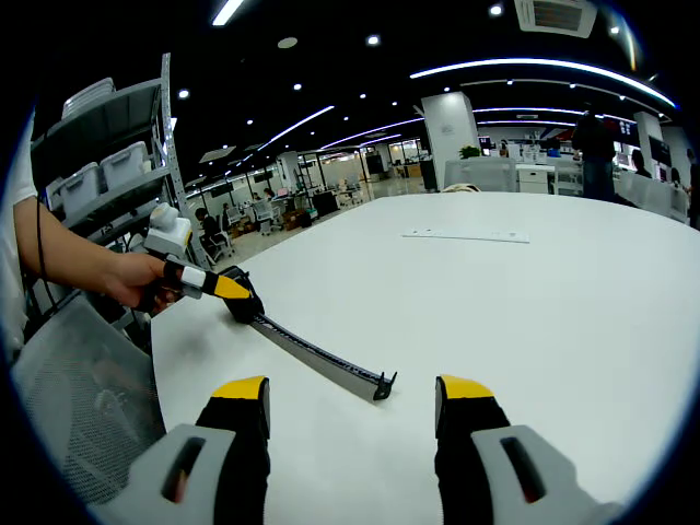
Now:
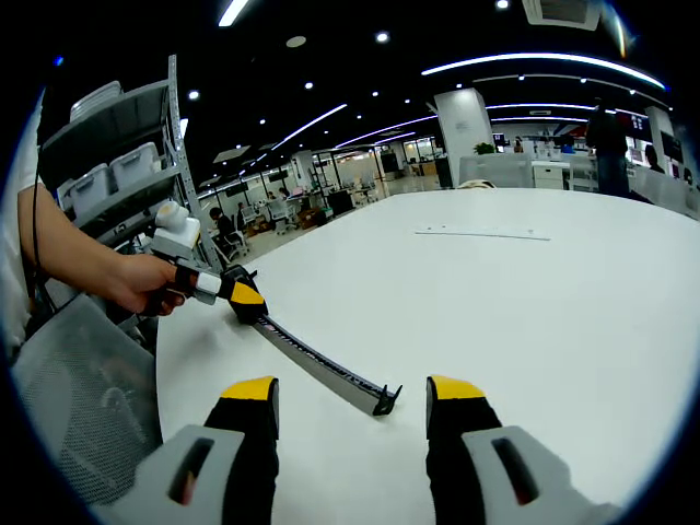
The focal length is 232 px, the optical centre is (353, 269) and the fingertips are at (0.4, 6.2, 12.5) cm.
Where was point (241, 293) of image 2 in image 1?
[224, 286]
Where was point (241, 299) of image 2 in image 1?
[226, 293]
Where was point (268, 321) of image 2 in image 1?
[265, 319]
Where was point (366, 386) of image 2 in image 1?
[365, 375]
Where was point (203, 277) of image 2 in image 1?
[188, 271]
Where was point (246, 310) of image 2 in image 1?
[239, 307]
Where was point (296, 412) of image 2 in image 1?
[293, 405]
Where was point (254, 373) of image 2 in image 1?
[248, 370]
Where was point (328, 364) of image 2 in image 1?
[328, 357]
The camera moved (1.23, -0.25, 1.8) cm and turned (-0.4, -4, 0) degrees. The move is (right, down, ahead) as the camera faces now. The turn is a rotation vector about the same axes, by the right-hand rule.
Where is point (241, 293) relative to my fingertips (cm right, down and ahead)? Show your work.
Match in image 1: (224, 286)
Lens distortion: too large to triangulate
Depth by eye ≈ 29.0 cm
Right of the camera ≈ -15.4 cm
Down from the camera ≈ 3.2 cm
Offset = (right, down, depth) − fingertips = (-15.4, 3.2, 29.0) − (0.4, 6.2, 12.5) = (-15.8, -3.0, 16.5) cm
Between the fingers? no
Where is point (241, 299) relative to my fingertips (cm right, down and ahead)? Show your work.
Match in image 1: (226, 293)
Lens distortion: too large to triangulate
Depth by eye ≈ 28.9 cm
Right of the camera ≈ -15.4 cm
Down from the camera ≈ 4.0 cm
Offset = (right, down, depth) − fingertips = (-15.4, 4.0, 28.9) − (0.4, 6.2, 12.5) = (-15.8, -2.2, 16.4) cm
Between the fingers? no
